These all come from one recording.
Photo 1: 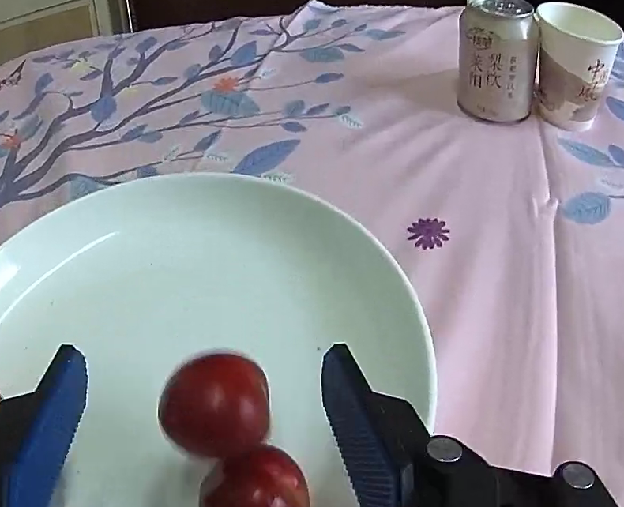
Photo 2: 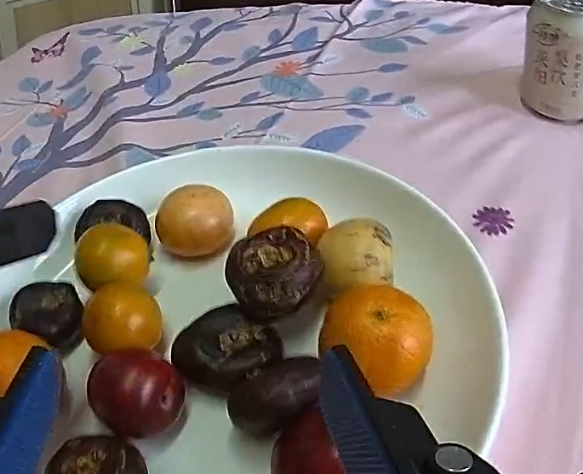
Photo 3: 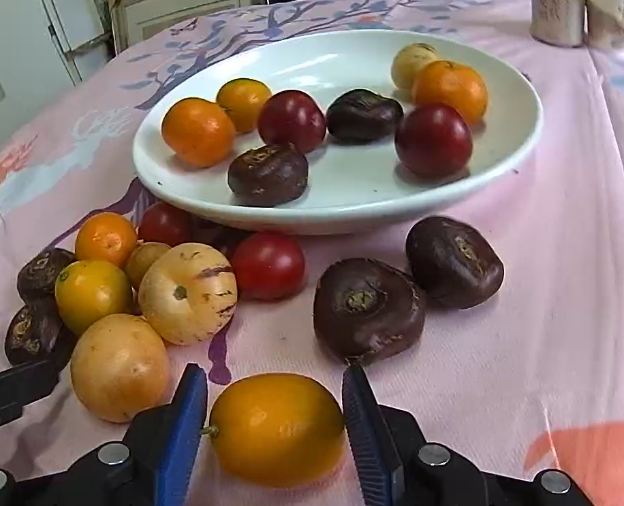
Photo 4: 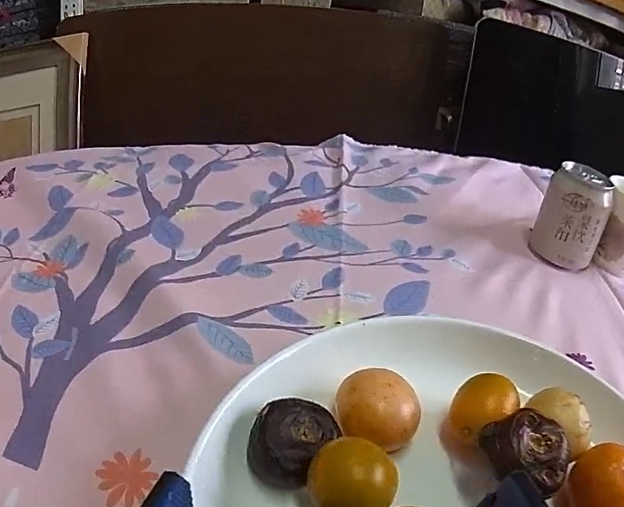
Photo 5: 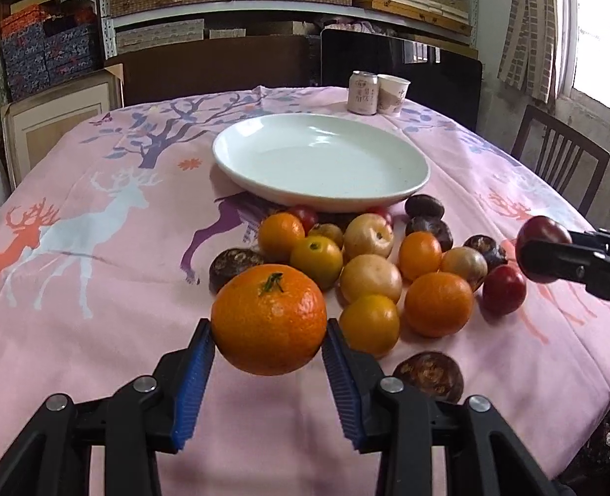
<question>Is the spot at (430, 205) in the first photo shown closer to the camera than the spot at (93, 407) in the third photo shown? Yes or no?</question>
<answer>No.</answer>
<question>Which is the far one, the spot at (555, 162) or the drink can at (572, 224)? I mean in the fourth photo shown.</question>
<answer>The spot at (555, 162).</answer>
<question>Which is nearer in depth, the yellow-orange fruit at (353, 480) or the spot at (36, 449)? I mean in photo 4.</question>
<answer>The yellow-orange fruit at (353, 480).</answer>
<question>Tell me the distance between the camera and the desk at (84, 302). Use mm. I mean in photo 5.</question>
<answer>175 mm.</answer>
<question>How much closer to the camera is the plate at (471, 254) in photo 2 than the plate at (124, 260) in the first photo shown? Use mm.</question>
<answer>38 mm.</answer>
